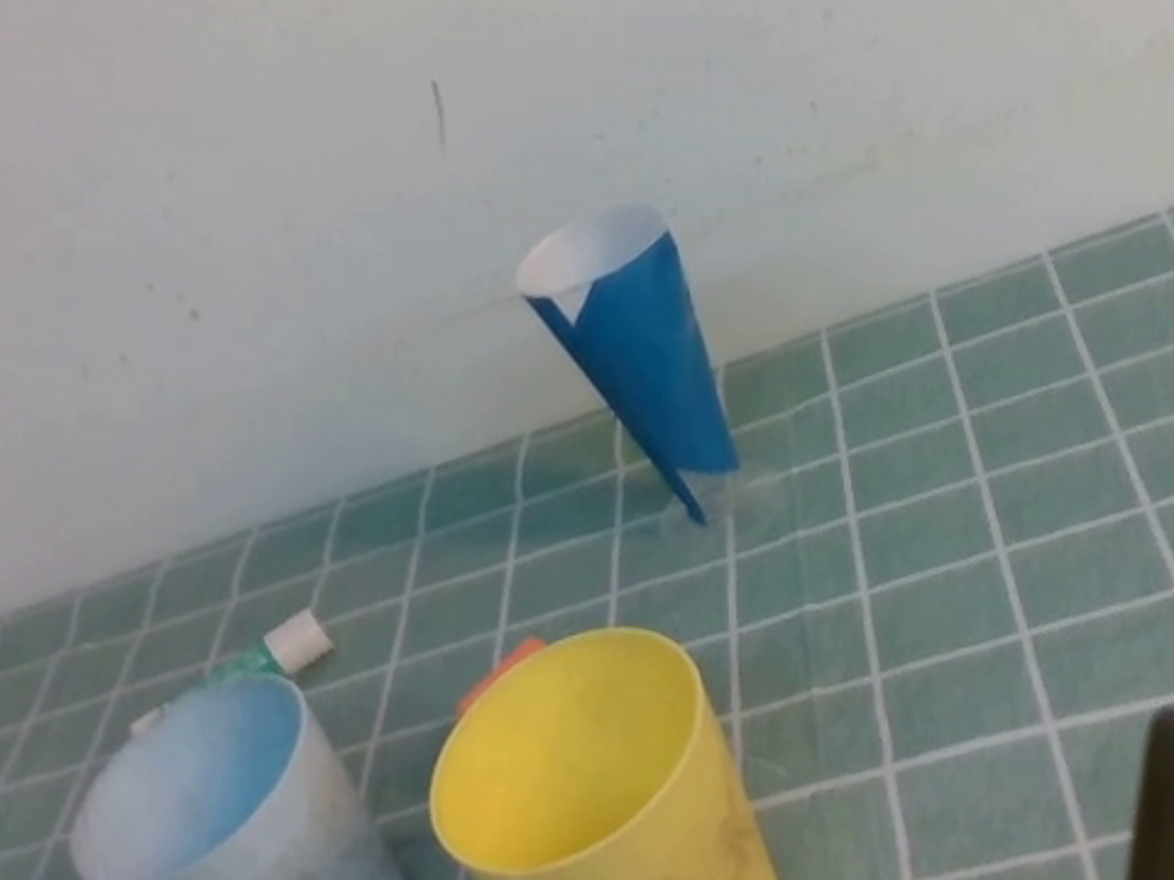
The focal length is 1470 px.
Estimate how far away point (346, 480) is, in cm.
68.5
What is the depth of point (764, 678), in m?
0.481
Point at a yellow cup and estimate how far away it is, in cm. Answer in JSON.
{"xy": [605, 803], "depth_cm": 42.5}
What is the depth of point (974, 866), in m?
0.396
